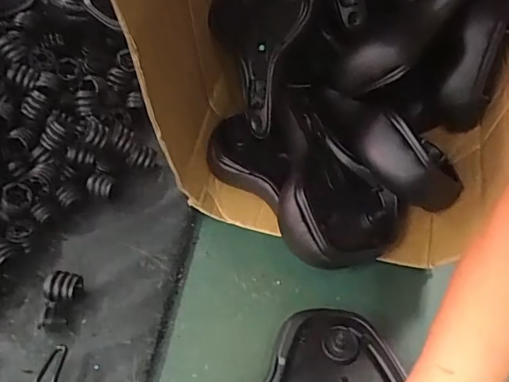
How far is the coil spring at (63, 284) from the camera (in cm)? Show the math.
Edges: (42, 286), (83, 286)
Actual size ≈ 5.1 cm
Size in pixels = 83 - 42 = 41 px
Focal length ≈ 500 px
Depth = focal length × actual size / size in pixels = 500 × 5.1 / 41 = 62.2 cm
